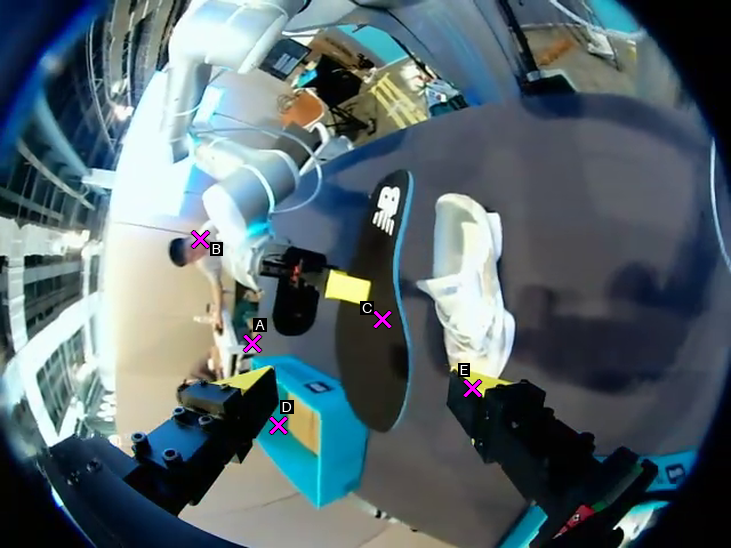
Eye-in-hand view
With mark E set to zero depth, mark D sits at 611 mm.
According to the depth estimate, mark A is 1588 mm from the camera.
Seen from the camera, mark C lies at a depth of 203 mm.
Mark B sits 1396 mm from the camera.
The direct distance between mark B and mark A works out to 839 mm.
